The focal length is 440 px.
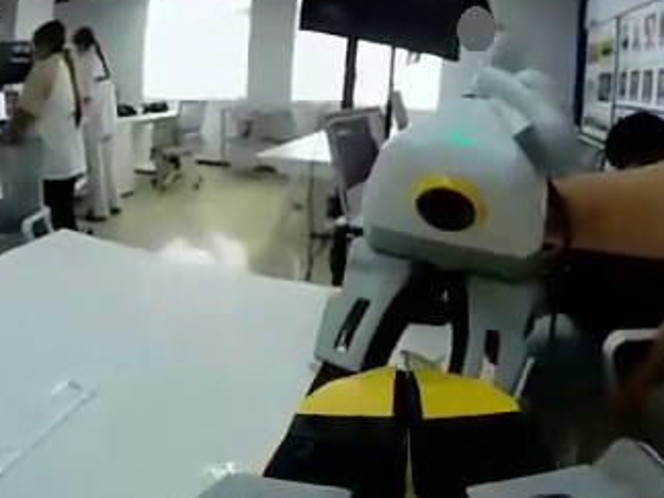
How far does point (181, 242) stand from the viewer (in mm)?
3134

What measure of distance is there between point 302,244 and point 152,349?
2557 mm

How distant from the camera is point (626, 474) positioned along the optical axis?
0.278 meters

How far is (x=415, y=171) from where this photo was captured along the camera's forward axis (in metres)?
0.160

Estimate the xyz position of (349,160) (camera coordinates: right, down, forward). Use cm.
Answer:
(4.0, -20.5, 100.0)

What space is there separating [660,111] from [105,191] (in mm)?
4259

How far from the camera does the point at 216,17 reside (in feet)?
15.468

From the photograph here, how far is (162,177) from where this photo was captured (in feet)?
14.707

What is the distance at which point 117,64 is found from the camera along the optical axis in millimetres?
5181

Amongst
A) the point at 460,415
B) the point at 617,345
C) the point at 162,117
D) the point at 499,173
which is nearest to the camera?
the point at 460,415

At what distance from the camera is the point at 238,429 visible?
0.531m

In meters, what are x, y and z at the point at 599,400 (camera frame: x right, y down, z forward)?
(0.595, 0.388, 0.833)

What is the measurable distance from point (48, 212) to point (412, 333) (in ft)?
6.426

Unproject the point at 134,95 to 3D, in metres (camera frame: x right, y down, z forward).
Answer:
(-2.786, -1.935, 5.240)

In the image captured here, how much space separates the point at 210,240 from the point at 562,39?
3955 mm

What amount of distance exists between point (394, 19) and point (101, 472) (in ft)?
3.316

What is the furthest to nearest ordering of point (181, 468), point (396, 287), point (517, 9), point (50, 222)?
1. point (517, 9)
2. point (50, 222)
3. point (181, 468)
4. point (396, 287)

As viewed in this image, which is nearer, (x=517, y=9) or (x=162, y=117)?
(x=517, y=9)

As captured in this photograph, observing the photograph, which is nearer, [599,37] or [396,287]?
[396,287]

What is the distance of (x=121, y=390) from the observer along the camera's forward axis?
1.875 ft

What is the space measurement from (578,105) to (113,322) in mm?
4407

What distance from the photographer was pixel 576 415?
2.647ft

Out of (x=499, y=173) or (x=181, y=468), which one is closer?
(x=499, y=173)
